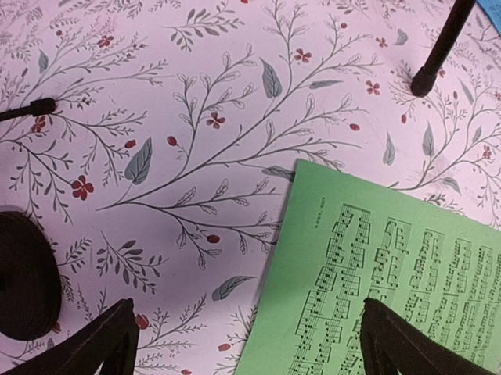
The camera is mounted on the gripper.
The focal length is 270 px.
the green page offset left or right of the fingertips (centimetres): right 7.7
remaining stroke from the gripper tips to the green page (centimetres): 7.8
the floral cloth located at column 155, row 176 relative to gripper (centimetres): left 6.3; up 1.8; forward 9.5
